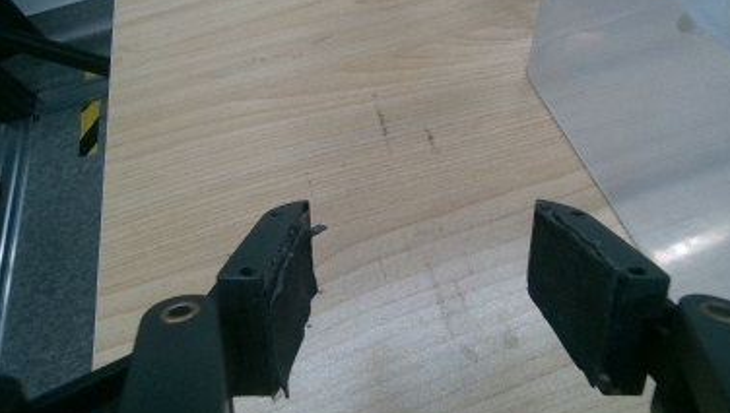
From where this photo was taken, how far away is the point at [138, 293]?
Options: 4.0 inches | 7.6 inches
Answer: 7.6 inches
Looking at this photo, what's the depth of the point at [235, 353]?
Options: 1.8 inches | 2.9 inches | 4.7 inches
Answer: 2.9 inches
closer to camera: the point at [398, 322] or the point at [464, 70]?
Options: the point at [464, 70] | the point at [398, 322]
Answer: the point at [398, 322]
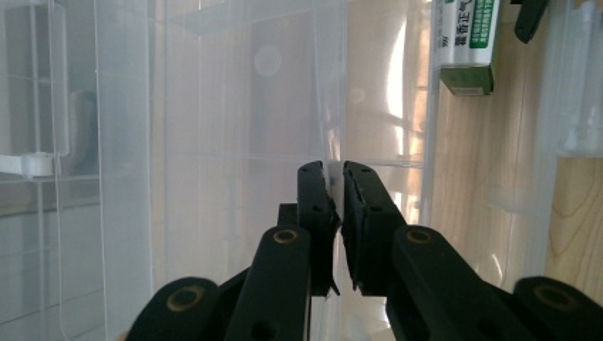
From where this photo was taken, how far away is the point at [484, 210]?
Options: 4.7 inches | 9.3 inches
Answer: 9.3 inches
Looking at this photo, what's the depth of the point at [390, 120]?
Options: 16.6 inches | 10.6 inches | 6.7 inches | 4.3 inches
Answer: 10.6 inches
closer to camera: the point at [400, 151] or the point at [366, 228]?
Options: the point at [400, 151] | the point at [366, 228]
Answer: the point at [366, 228]
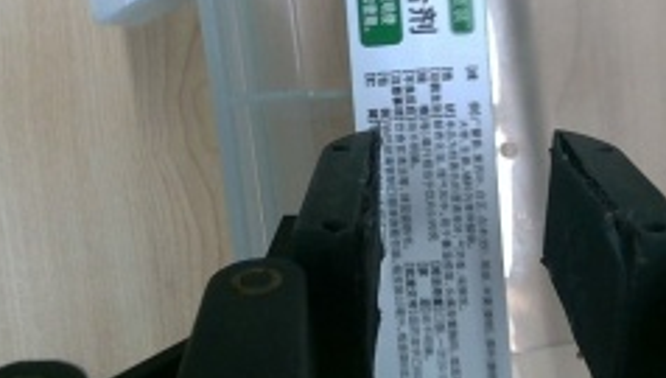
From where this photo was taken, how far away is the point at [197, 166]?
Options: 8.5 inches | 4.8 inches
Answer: 8.5 inches
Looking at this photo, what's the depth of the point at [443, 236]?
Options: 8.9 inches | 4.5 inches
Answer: 4.5 inches
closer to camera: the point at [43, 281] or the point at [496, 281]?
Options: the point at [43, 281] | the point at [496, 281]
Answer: the point at [496, 281]
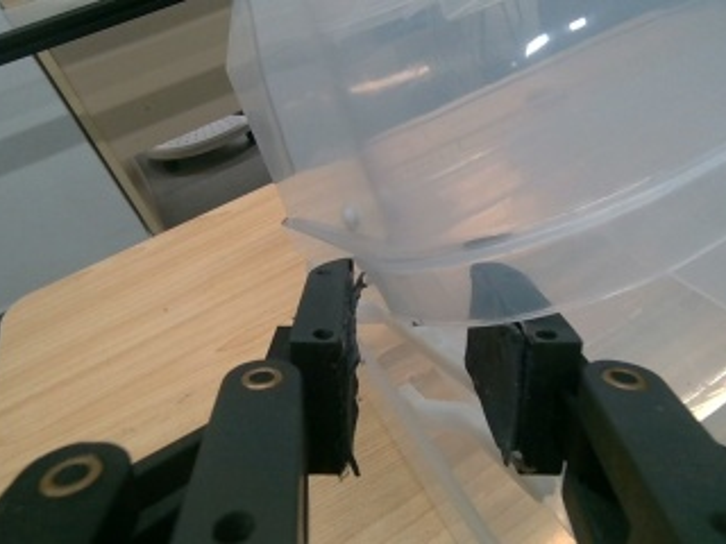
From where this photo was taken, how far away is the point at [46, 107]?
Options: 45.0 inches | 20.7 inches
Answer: 45.0 inches
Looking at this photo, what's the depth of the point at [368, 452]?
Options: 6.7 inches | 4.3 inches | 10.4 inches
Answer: 10.4 inches
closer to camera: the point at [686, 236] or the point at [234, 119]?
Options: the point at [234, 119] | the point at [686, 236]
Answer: the point at [686, 236]
